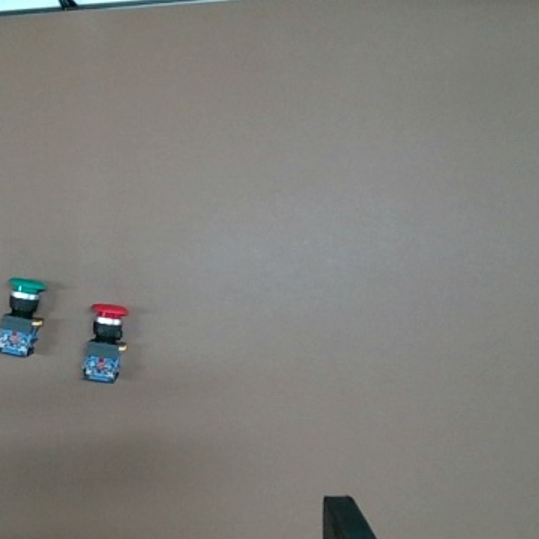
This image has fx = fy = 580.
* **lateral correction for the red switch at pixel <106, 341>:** left
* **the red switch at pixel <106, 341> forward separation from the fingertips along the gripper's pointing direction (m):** 0.43
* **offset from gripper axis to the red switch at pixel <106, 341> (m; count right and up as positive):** (-0.07, -0.04)
